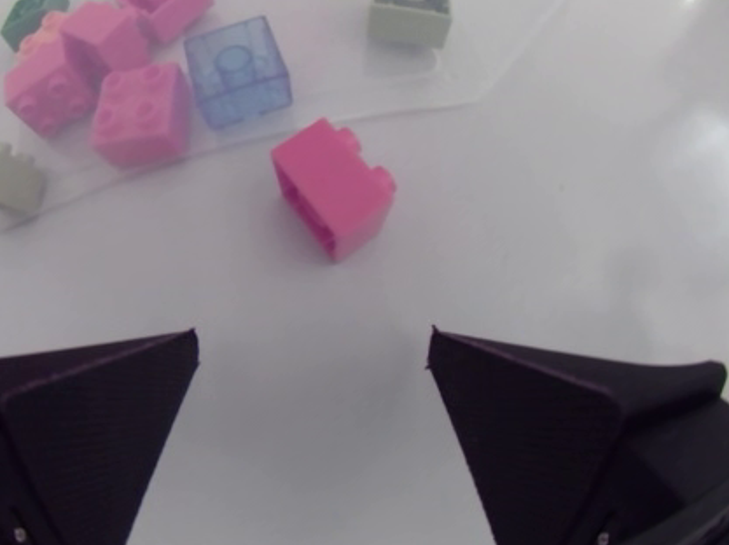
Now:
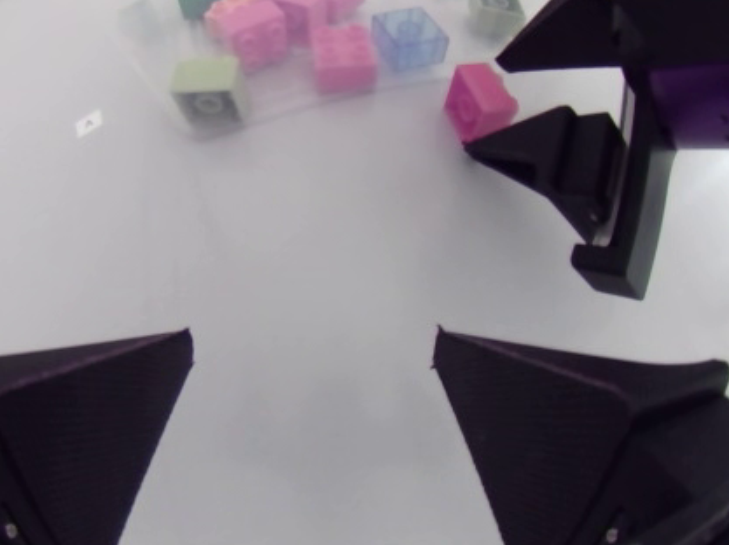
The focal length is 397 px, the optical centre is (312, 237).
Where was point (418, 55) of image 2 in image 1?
[247, 101]
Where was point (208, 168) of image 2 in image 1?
[10, 273]
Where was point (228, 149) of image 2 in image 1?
[26, 248]
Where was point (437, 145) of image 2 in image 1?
[269, 246]
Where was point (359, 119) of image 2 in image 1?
[166, 204]
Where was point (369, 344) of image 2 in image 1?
[163, 510]
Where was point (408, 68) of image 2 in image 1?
[231, 123]
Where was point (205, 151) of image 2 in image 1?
[8, 249]
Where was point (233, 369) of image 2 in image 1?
hidden
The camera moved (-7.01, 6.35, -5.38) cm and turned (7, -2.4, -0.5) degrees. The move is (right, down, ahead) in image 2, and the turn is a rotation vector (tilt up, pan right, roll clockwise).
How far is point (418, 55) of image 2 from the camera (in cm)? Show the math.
In image 1: (247, 101)
Lens distortion: too large to triangulate
Depth by eye ≈ 18.1 cm
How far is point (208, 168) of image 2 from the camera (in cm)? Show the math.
In image 1: (10, 273)
Lens distortion: too large to triangulate
Depth by eye ≈ 18.6 cm
